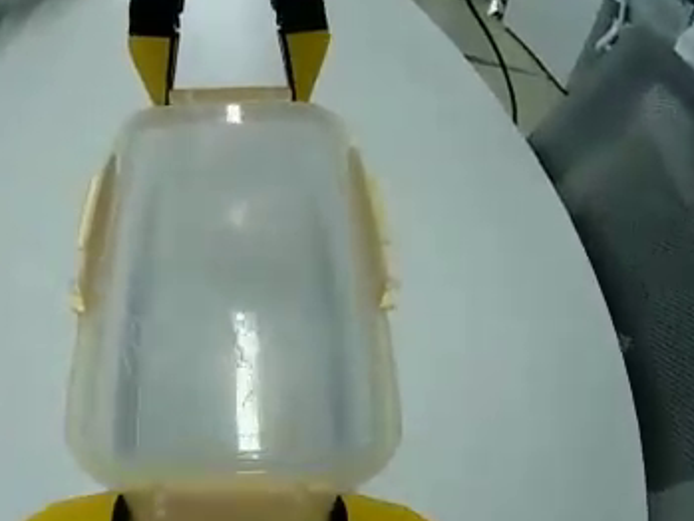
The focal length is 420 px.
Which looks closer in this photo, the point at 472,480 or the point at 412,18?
the point at 472,480

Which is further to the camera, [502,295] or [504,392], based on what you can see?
[502,295]

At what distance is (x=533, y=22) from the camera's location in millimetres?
2493

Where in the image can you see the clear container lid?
[237, 309]

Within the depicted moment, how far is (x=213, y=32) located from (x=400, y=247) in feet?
0.96

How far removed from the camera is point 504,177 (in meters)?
0.32

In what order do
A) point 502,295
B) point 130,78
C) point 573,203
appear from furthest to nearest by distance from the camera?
1. point 573,203
2. point 130,78
3. point 502,295

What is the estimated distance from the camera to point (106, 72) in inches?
12.16

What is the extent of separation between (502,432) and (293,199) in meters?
0.17

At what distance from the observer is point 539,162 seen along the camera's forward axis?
352 millimetres

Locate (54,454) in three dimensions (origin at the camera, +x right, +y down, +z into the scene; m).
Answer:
(-0.134, 0.092, 0.148)

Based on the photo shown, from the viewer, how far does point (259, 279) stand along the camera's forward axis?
0.648ft

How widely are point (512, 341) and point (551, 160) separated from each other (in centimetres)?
19.6

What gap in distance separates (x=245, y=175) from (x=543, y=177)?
258 millimetres

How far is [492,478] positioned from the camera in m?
0.19

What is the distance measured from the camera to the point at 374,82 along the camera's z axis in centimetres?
35.2

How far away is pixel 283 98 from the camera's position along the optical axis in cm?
20.2

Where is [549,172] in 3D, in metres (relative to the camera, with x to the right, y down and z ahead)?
(0.190, -0.082, 0.348)
